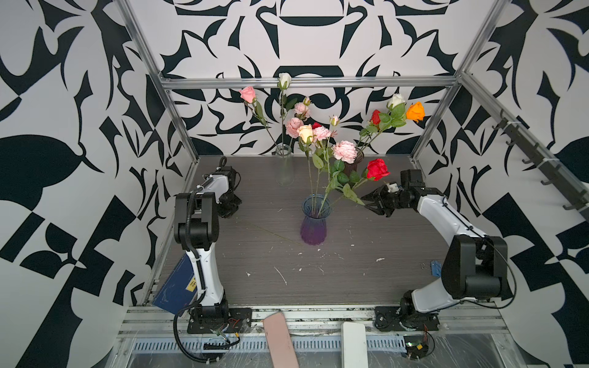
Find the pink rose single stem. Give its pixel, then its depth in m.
(256, 108), 0.891 m
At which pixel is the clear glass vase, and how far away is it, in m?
(284, 162), 1.047 m
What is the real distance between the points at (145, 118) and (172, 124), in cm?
20.1
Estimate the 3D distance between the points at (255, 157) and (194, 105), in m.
0.378
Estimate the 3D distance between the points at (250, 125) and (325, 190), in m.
0.573
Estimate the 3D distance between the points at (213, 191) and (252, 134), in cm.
59.4
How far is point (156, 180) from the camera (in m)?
0.958
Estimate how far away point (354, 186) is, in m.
0.696
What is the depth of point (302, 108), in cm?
91.7
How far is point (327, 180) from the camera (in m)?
0.769
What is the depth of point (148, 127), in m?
0.919
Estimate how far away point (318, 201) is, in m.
0.814
